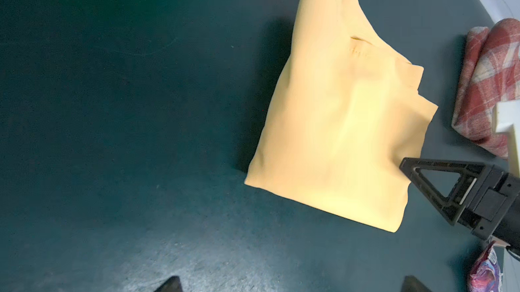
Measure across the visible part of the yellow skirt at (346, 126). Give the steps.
True size ~ 18.3 cm
Edge pixels: (321, 210), (375, 32)
Apparent size = sqrt((375 - 321)**2 + (210 - 32)**2) = 186 px
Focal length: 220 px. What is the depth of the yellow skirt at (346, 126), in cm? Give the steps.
Depth = focal length * true size / apparent size = 220 * 18.3 / 186 = 21.6 cm
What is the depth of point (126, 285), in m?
0.157
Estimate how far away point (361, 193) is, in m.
0.233
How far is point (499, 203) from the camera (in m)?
0.201
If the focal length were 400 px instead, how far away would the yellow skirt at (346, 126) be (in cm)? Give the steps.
Depth = focal length * true size / apparent size = 400 * 18.3 / 186 = 39.4 cm
